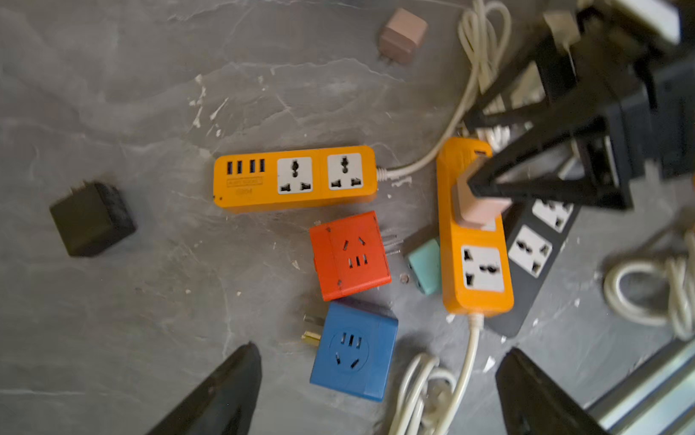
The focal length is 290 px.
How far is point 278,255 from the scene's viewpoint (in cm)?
30.3

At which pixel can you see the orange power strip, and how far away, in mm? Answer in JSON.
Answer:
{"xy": [452, 272], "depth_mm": 215}

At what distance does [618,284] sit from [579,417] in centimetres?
30.3

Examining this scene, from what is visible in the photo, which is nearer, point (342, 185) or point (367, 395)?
point (367, 395)

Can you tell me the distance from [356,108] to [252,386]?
0.926 feet

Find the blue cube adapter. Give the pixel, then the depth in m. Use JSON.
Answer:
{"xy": [355, 351], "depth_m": 0.230}

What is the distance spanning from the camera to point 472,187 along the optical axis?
0.622 feet

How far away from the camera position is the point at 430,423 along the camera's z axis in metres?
0.248

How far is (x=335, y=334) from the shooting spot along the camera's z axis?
0.762 feet

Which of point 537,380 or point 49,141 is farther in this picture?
point 49,141

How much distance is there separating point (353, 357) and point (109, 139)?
13.20 inches

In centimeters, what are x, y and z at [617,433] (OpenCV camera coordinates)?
(25.5, 19.0, 25.6)

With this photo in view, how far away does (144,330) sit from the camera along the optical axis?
0.301m

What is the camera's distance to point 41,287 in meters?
0.314

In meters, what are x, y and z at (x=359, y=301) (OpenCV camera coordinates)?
(0.014, 0.078, 0.293)

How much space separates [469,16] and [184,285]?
41.3 centimetres

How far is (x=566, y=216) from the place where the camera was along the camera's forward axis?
10.26 inches

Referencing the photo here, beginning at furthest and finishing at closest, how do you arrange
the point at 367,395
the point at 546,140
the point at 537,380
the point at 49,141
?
1. the point at 49,141
2. the point at 367,395
3. the point at 546,140
4. the point at 537,380

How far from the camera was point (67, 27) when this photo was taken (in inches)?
14.03
